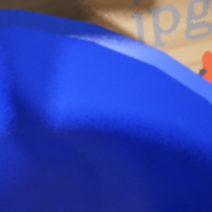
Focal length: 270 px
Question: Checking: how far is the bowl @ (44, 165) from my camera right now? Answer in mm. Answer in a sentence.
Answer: The distance from the camera to the bowl @ (44, 165) is 113 mm.

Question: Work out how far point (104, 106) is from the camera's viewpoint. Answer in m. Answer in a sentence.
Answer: Measured from the camera, point (104, 106) is 0.093 m away.

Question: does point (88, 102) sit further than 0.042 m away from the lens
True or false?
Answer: true

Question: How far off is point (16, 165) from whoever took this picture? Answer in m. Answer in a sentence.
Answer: The camera is separated from point (16, 165) by 0.111 m.

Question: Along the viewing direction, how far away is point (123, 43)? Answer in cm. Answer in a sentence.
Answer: The distance from the camera to point (123, 43) is 5.3 cm.

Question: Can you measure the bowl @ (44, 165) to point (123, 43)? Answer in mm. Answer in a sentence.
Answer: Measured point to point, the bowl @ (44, 165) and point (123, 43) are 76 mm apart.

